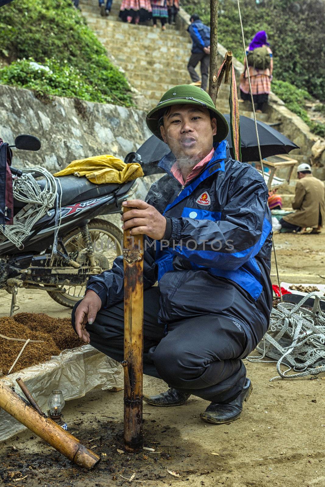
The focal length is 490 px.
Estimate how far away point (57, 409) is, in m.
2.490
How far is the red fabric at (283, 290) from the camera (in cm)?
494.1
